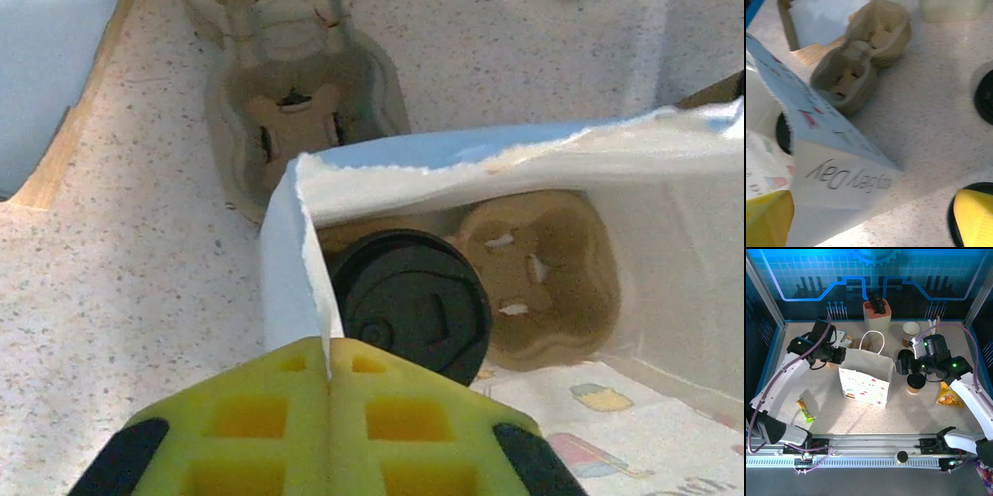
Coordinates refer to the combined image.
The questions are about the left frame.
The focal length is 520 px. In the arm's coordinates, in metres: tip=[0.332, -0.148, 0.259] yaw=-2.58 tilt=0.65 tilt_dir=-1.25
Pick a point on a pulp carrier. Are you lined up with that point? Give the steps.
Pulp carrier: at (539, 271)
Spot straight below the gripper: (263, 291)
Offset right in the picture ≈ 0.173 m
Offset up in the picture ≈ 0.013 m
Picture right, in the arm's axes = (cos(yaw), sin(yaw)) = (cos(-2.58), sin(-2.58)) = (-0.846, -0.533)
Picture up, in the arm's axes = (-sin(yaw), cos(yaw)) = (0.533, -0.846)
Move = offset right * picture right + offset up * picture up = 0.173 * (-0.846, -0.533) + 0.013 * (0.533, -0.846) = (-0.139, -0.103) m
Target = tip + move = (0.332, -0.148) + (-0.139, -0.103) = (0.193, -0.251) m
Length of the move = sqrt((-0.139)^2 + (-0.103)^2) = 0.173 m
Lined up (within 0.02 m)? 0.173 >= 0.02, so no
